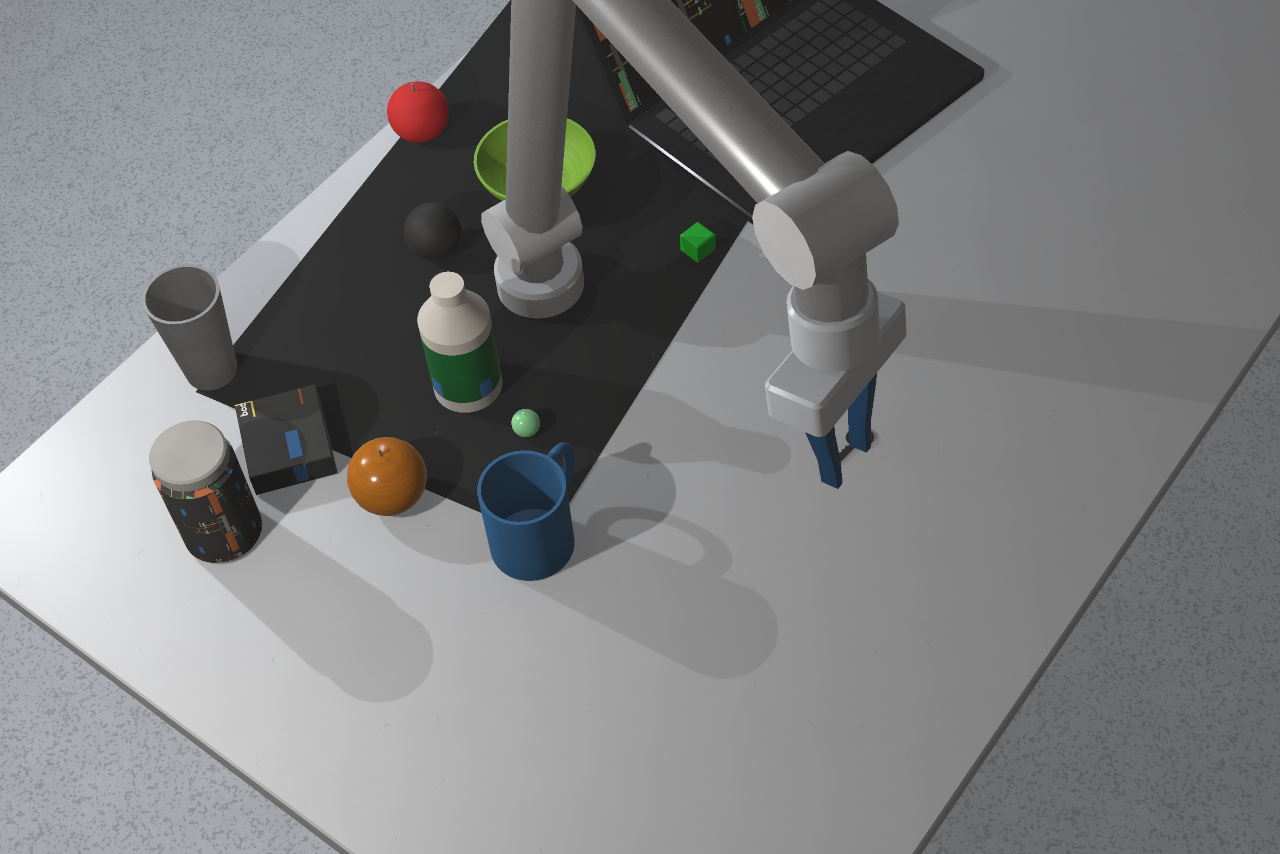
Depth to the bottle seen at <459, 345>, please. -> 1.55 m
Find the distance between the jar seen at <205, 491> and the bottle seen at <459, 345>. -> 0.25 m
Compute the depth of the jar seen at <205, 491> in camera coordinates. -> 1.46 m
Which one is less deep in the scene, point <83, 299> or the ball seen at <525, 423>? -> the ball seen at <525, 423>
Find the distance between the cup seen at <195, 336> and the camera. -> 1.59 m
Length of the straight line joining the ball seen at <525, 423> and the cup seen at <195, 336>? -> 0.31 m
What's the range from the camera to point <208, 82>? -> 2.81 m
